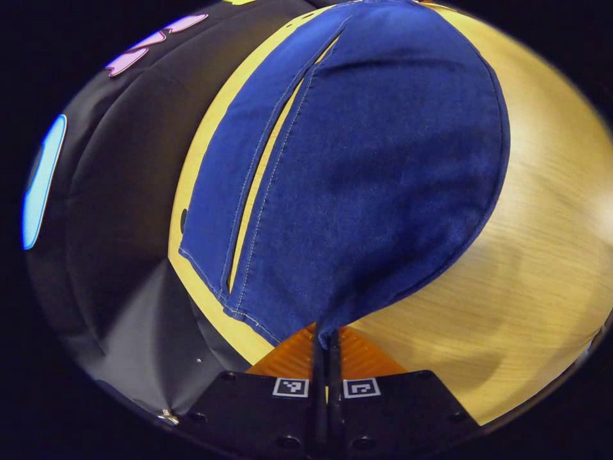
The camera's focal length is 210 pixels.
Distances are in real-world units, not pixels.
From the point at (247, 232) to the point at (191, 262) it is 187 millimetres.
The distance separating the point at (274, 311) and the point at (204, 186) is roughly 232 millimetres.
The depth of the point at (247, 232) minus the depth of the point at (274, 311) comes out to 28 millimetres.
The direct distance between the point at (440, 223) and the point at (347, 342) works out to 97 millimetres.
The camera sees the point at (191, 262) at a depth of 319 millimetres.
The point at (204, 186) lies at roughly 285 millimetres from the camera.
